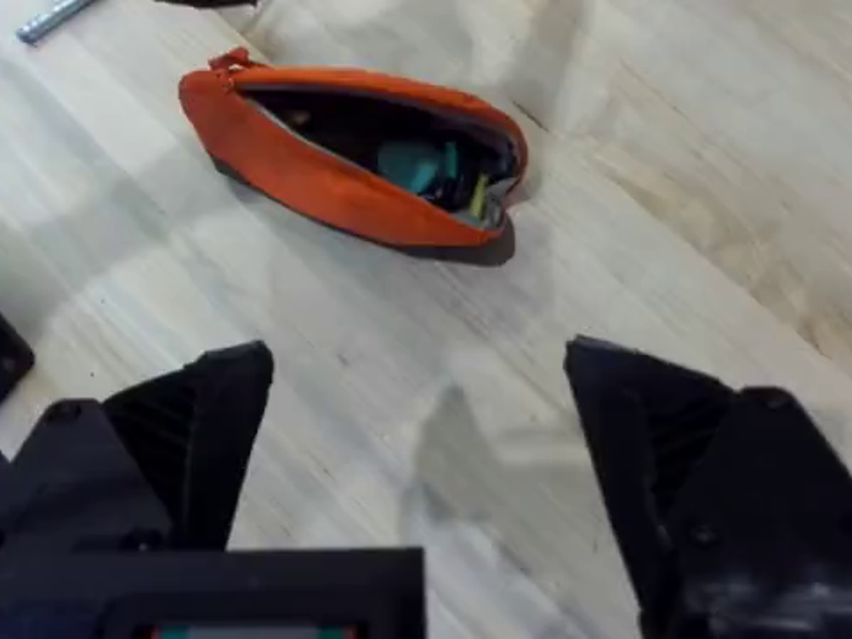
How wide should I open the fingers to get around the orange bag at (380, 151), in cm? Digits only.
9.7
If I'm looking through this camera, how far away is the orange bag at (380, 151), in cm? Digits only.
43.1
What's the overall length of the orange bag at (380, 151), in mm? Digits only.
222
